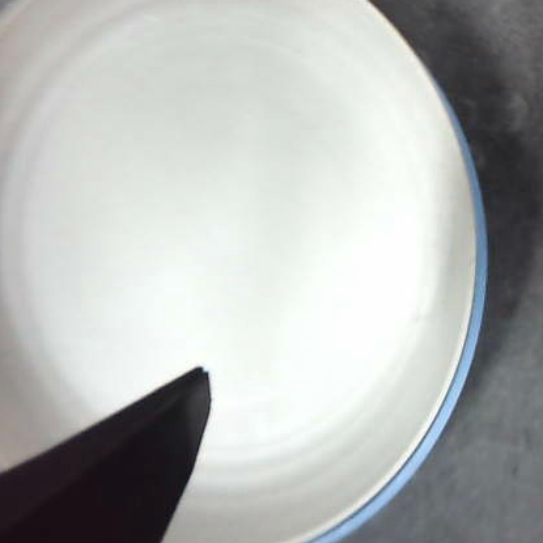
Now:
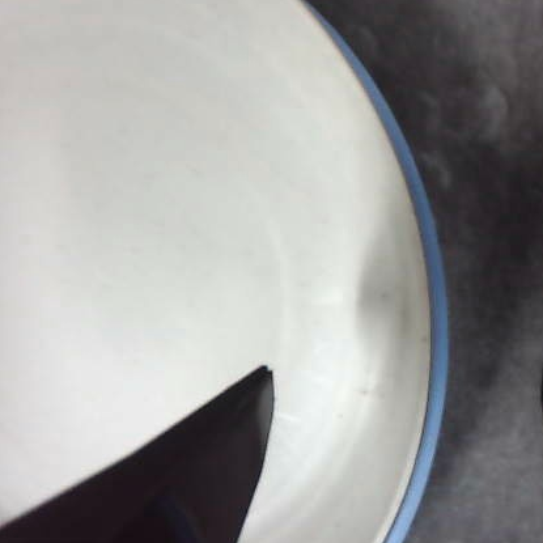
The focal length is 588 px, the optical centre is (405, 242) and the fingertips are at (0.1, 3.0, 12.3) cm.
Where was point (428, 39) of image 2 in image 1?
[469, 59]
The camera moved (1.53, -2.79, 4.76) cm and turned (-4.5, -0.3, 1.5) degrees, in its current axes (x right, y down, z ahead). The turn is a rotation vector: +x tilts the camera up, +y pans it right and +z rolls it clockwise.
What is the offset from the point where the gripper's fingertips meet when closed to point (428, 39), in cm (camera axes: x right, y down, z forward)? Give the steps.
In image 1: (469, 59)
Lens distortion: small
Corrected for the turn = (469, 59) rotated by (4.5, 0.3, -1.5) degrees = (468, 5)
Disparity in x = 468 - 428 = 40 px
Pixels from centre = 468 - 405 = 63 px
Depth = (focal length * move right - pixels from centre * move ahead) / disparity = (588 * 1.53 - 63 * 4.76) / 40 = (899.64 - 299.88) / 40 = 599.76 / 40 = 15.0 cm
Right of the camera = (x - centre x) * depth / focal length = (428 - 405) * 15.0 / 588 = 0.6 cm
Down from the camera = (y - centre y) * depth / focal length = (39 - 242) * 15.0 / 588 = -5.2 cm
From the fingertips = (right, down, depth) - fingertips = (0.6, -5.2, 15.0) - (0.1, 3.0, 12.3) = (0.5, -8.2, 2.7) cm
Between the fingers? no
